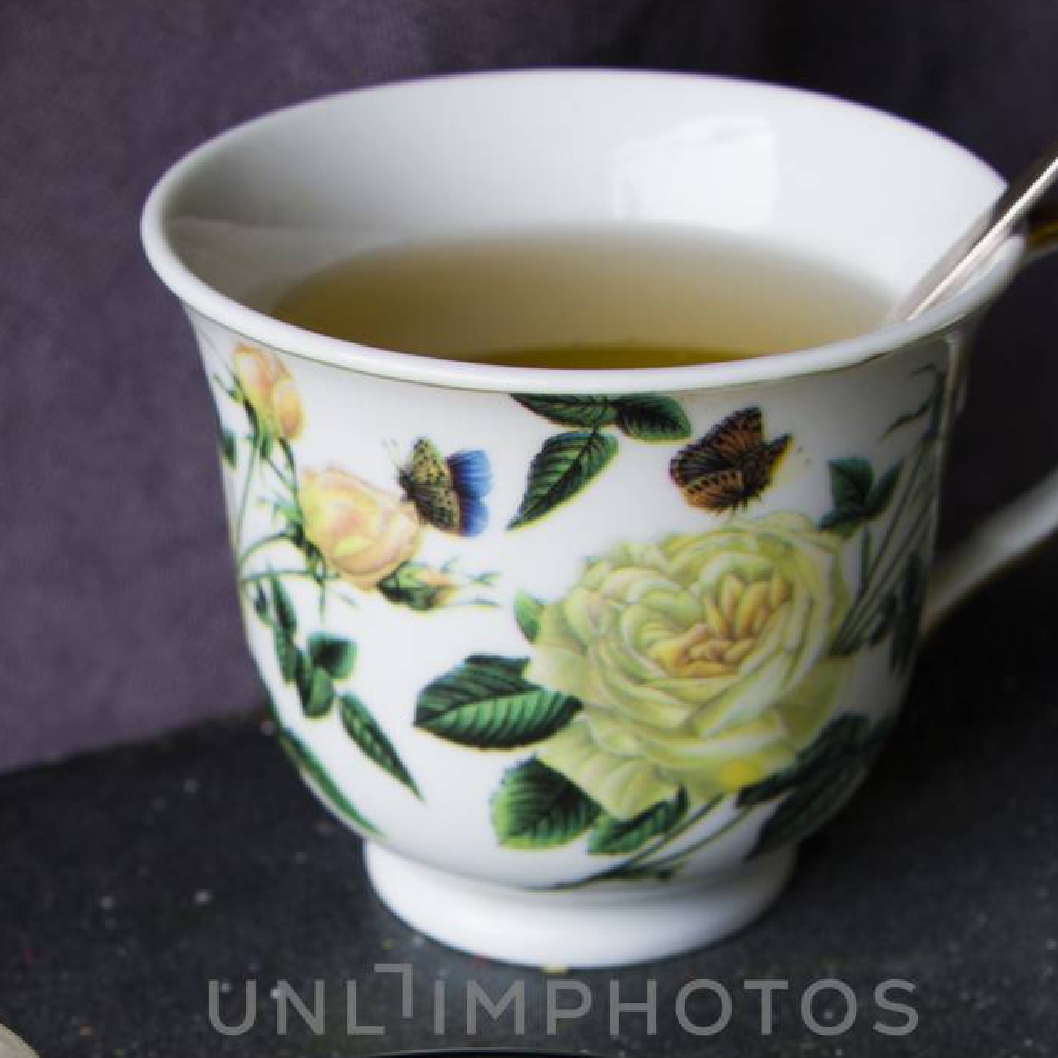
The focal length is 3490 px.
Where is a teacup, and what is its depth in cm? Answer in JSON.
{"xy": [601, 498], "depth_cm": 36.2}
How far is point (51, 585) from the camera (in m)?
0.47
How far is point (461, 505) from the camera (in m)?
0.36
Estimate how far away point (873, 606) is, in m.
0.39
